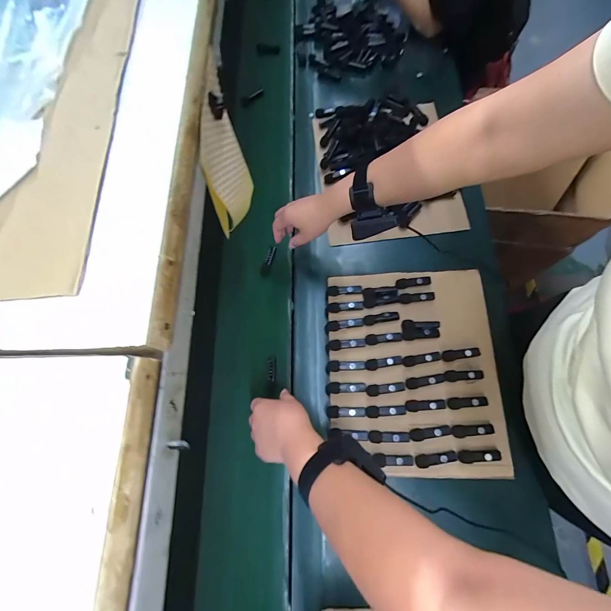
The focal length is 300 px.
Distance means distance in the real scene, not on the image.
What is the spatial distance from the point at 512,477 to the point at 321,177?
2.205ft

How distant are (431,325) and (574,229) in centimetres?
51.4

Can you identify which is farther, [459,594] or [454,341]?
[454,341]

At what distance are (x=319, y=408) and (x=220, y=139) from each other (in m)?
0.449

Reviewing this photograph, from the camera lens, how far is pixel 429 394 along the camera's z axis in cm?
51.5

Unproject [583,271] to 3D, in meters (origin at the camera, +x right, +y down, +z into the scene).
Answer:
(1.149, -0.140, 1.255)

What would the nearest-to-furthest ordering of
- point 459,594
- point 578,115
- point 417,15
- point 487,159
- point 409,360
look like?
point 459,594, point 578,115, point 487,159, point 409,360, point 417,15

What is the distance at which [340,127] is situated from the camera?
0.681m

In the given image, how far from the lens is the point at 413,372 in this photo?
52.9 centimetres

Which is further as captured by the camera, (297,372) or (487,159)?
(297,372)

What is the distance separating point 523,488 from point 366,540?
1.335ft

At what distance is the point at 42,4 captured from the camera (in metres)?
0.230

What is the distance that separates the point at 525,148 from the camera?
0.304 m

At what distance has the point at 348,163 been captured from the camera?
66.0cm

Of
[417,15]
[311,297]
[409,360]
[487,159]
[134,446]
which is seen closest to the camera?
[134,446]

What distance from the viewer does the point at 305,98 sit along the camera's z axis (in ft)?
2.643

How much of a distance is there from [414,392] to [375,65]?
0.802 m

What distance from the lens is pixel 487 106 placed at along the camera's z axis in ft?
1.039

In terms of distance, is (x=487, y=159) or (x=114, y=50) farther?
(x=487, y=159)

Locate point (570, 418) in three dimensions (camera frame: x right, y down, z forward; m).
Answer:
(0.302, 0.128, 0.347)

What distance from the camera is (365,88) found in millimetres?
807

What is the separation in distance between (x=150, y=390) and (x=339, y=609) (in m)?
0.540

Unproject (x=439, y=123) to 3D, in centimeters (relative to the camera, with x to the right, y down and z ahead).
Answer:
(15.8, -21.4, 35.9)
